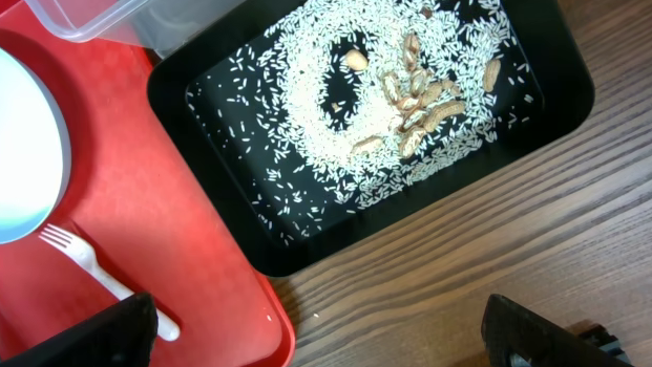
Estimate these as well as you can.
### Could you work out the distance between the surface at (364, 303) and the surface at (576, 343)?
25.8 cm

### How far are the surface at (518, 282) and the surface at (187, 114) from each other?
31.5 cm

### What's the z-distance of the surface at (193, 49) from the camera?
24.7 cm

